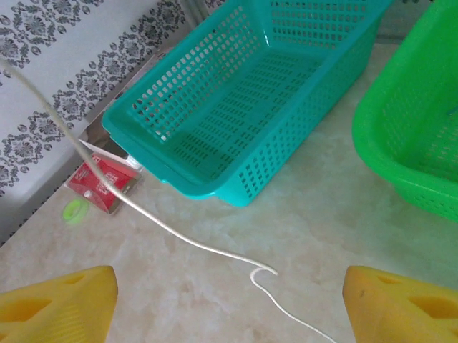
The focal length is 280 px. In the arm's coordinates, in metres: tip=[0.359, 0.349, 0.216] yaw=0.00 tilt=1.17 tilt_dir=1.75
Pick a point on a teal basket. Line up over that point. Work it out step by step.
Teal basket: at (250, 93)
Going straight down, the gripper lands: below the image
Error right in the image ~ -0.038 m
Error up in the image ~ 0.363 m
Image right, in the arm's axes = (cos(yaw), sin(yaw)) = (cos(0.00), sin(0.00)) = (1.000, 0.000)
Image up, in the arm's axes = (-sin(yaw), cos(yaw)) = (0.000, 1.000)
Move = error right * image right + error up * image up = -0.038 * (1.000, 0.000) + 0.363 * (0.000, 1.000) = (-0.038, 0.363) m
New position = tip + move = (0.359, 0.349) + (-0.038, 0.363) = (0.321, 0.712) m
Length of the move = sqrt((-0.038)**2 + 0.363**2) = 0.365 m
Lined up before the move (within 0.02 m)? 0.365 >= 0.02, so no
